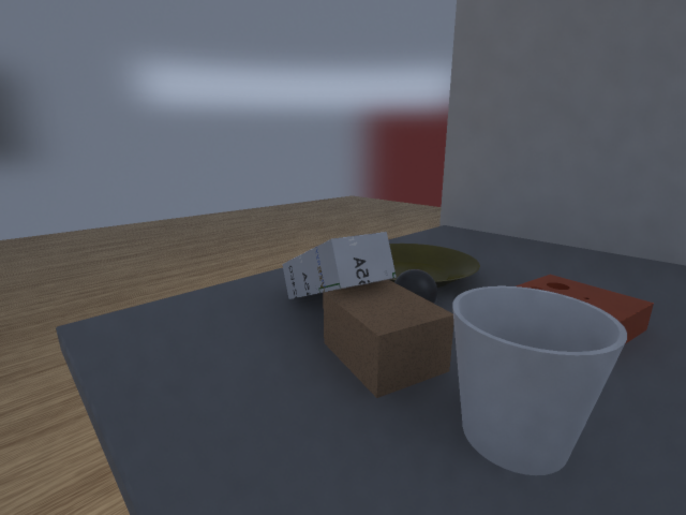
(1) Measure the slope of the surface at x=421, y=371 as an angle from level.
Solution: 90 degrees
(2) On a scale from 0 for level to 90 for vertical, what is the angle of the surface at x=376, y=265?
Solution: 66 degrees
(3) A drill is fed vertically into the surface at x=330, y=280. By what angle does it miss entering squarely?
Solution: 90 degrees
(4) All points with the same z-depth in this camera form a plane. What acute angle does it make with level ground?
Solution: 73 degrees
